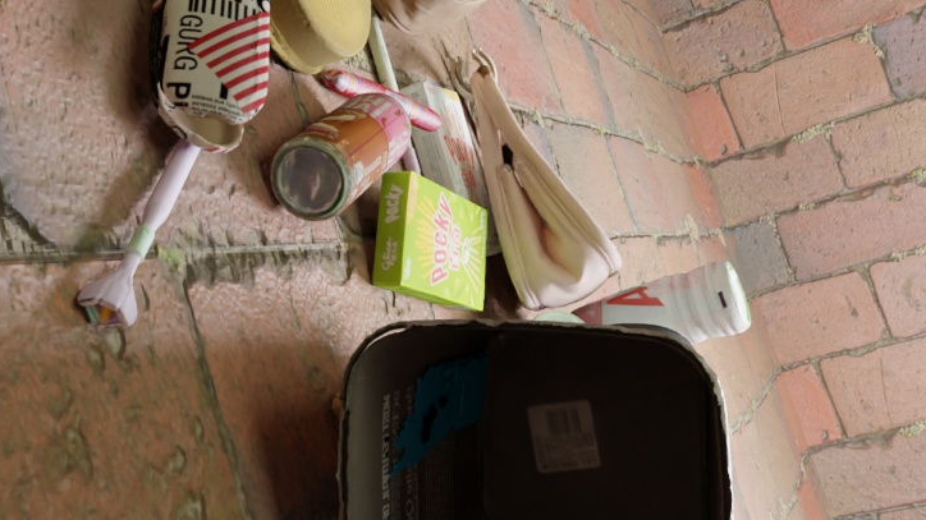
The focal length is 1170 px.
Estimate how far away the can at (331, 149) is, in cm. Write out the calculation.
Endpoints: (272, 192), (405, 99)
Actual span ≈ 11.2 cm
Span in the image = √((405 − 272)² + (192 − 99)²) = 162 px
Depth = focal length × actual span / span in the image = 1170 × 11.2 / 162 = 80.9 cm
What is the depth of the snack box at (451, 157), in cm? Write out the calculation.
Endpoints: (442, 86), (488, 255)
Actual span ≈ 15.5 cm
Span in the image = √((488 − 442)² + (255 − 86)²) = 175 px
Depth = focal length × actual span / span in the image = 1170 × 15.5 / 175 = 103.6 cm
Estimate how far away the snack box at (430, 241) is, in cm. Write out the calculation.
Endpoints: (430, 180), (430, 303)
Actual span ≈ 9.6 cm
Span in the image = 303 − 180 = 123 px
Depth = focal length × actual span / span in the image = 1170 × 9.6 / 123 = 91.3 cm
